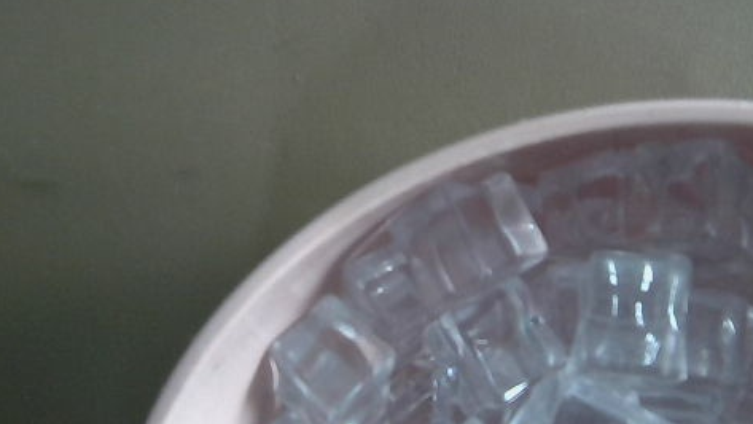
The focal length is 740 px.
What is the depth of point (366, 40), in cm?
21.4
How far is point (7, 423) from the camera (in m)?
0.241
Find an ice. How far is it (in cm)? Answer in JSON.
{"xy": [335, 365], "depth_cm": 16.7}
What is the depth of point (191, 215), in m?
0.226
